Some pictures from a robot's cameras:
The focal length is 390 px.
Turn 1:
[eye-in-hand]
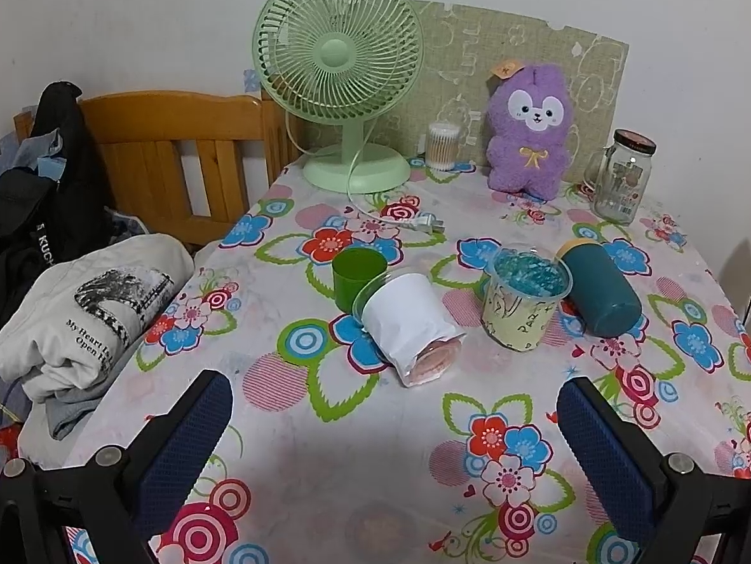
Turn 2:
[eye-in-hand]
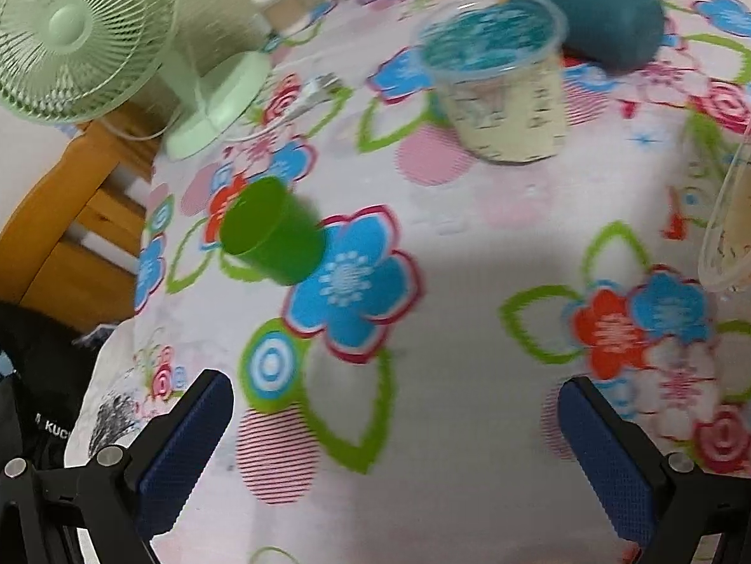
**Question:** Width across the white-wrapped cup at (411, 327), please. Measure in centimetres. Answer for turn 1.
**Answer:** 6.2 cm.

